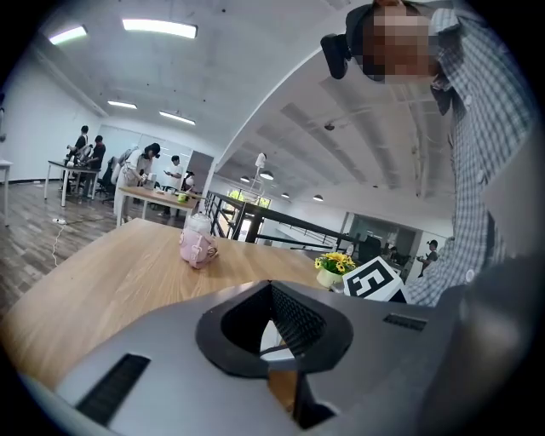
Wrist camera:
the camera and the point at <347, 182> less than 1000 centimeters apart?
Yes.
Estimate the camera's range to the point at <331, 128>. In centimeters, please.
Approximately 203.0 centimeters.
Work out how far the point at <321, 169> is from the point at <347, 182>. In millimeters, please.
~1488 millimeters
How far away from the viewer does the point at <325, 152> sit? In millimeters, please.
That's 3845 millimeters.
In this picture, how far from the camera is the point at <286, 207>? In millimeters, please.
About 6294 millimeters.
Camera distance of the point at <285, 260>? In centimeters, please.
I'd say 76.8 centimeters.
